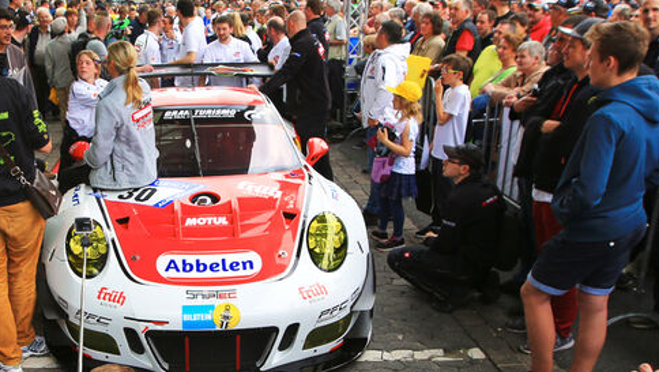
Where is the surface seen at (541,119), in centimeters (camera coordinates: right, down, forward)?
(134, -44, 461)

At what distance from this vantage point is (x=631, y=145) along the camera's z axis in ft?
10.9

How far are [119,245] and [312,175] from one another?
58.5 inches

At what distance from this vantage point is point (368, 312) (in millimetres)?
3825

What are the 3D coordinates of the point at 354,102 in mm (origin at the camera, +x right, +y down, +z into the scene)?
(308, -1322, 10442)

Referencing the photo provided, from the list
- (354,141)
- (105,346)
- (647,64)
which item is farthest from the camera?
(354,141)

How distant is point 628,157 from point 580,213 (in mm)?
329

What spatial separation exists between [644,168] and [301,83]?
4.16 meters

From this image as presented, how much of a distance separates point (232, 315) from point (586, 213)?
1.79 meters

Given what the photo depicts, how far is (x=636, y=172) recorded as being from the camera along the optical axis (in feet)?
11.1

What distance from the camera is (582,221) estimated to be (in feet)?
11.2

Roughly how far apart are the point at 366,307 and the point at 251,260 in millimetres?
766

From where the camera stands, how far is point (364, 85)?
698cm

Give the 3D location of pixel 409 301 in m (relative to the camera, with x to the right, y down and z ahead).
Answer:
(0.53, 0.84, 4.82)

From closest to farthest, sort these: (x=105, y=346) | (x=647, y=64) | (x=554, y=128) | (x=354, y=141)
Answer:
(x=105, y=346)
(x=554, y=128)
(x=647, y=64)
(x=354, y=141)

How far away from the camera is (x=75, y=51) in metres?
8.18

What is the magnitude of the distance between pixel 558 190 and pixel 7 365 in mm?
3168

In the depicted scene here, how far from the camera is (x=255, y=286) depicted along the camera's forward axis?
133 inches

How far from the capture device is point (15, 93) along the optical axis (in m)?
3.40

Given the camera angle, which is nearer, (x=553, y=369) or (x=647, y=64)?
(x=553, y=369)

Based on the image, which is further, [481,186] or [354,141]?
[354,141]

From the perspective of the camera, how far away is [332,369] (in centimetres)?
369

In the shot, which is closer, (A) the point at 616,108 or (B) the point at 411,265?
(A) the point at 616,108
